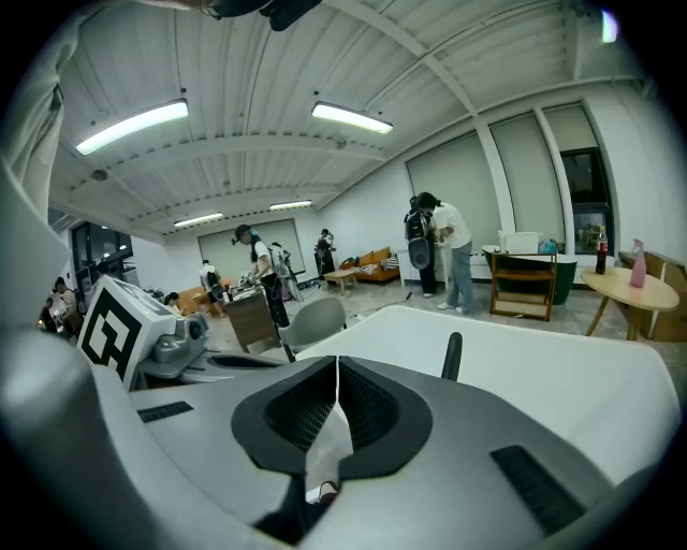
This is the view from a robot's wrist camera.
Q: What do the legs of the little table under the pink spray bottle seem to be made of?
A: Light-coloured wood
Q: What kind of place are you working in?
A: I'm in a large indoor room with white walls, ceiling lights and several people at work.
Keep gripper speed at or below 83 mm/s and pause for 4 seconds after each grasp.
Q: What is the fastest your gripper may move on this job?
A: My gripper may move at up to 83 mm/s.
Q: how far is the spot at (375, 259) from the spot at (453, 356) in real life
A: 3.88 m
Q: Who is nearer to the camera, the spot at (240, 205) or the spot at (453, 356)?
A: The spot at (453, 356)
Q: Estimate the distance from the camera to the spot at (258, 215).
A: 4.69 m
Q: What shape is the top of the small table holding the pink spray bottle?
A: The tabletop is rounded, like an oval.
